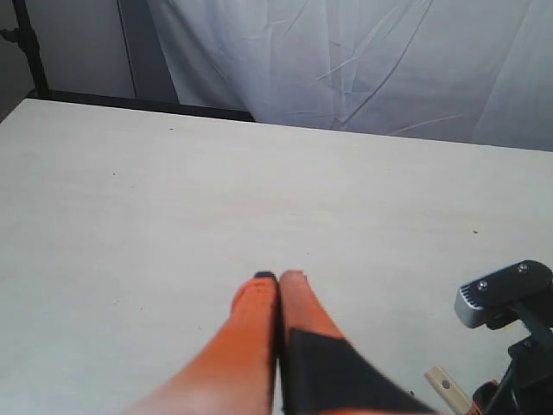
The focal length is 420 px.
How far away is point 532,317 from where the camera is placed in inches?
10.22

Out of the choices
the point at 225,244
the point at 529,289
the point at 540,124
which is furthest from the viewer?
the point at 540,124

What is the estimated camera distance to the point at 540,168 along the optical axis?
65.9 cm

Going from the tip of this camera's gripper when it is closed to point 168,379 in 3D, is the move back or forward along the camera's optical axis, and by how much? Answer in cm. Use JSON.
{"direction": "forward", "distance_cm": 27.6}

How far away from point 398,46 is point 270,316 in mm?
720

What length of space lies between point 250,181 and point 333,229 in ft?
0.458

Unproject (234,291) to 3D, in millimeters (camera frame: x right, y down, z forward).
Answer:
(-45, 114, 466)

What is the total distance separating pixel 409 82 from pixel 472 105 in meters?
0.125

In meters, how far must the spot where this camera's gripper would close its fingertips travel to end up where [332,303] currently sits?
0.361

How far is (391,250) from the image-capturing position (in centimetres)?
52.2

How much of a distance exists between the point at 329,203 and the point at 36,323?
363 mm

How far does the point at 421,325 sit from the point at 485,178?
0.287 m

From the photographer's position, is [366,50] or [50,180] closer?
[50,180]

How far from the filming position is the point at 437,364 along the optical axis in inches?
16.56

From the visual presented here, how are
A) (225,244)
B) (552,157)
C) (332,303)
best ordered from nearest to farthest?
(332,303)
(225,244)
(552,157)

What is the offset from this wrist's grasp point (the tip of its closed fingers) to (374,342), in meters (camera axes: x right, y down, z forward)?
(0.099, 0.125, 0.313)

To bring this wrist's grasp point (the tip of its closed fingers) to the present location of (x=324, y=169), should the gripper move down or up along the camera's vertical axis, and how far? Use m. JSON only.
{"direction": "up", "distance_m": 0.060}

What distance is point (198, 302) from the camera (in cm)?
45.5

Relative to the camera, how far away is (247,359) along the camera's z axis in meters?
0.074

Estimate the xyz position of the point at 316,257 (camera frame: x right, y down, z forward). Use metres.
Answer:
(0.049, 0.083, 0.507)

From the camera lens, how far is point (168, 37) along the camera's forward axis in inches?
35.48

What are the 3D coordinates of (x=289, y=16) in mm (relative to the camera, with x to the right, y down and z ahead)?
(23, -288, 719)

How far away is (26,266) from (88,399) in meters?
0.176

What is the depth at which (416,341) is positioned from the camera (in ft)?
1.434

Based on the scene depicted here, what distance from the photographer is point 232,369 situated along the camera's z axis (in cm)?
7.1

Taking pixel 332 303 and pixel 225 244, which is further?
pixel 225 244

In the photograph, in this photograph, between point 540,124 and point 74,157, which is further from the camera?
point 540,124
